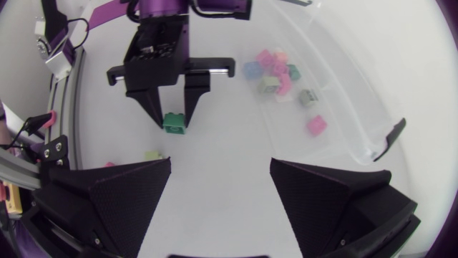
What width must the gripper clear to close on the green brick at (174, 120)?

About 3.2 centimetres

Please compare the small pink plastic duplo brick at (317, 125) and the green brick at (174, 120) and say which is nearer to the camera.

The green brick

